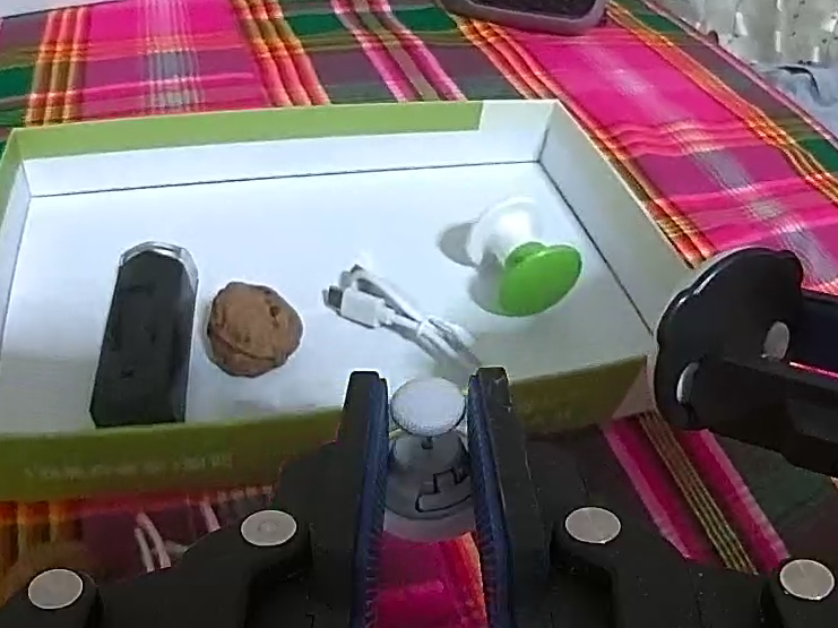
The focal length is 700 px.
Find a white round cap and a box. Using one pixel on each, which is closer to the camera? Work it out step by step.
White round cap: at (426, 406), depth ~ 11.1 cm
Box: at (283, 197), depth ~ 28.9 cm
Depths: 11.1 < 28.9
Closer: white round cap
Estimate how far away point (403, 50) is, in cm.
41.7
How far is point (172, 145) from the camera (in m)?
0.272
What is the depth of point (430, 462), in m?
0.111
